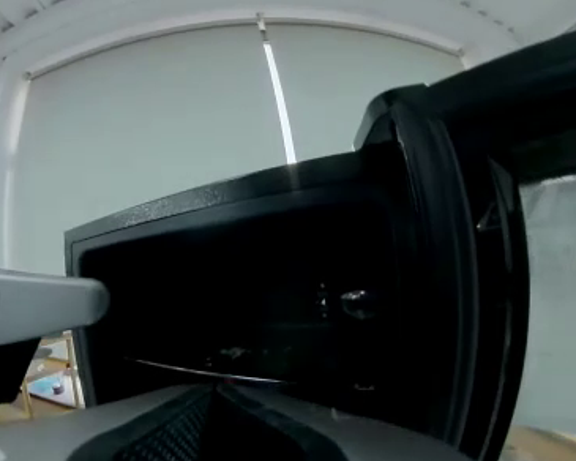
(1) What's the distance to pixel (422, 180) from the camera position (inches)?
Solution: 4.2
(2) Which is the more distant of pixel (347, 111) and pixel (70, 348)?
Solution: pixel (347, 111)
(3) What's the length of the vector from pixel (347, 111) to pixel (70, 348) (inches)?
Solution: 72.9
(4) depth of pixel (316, 111)
Use inches.
Solution: 54.6
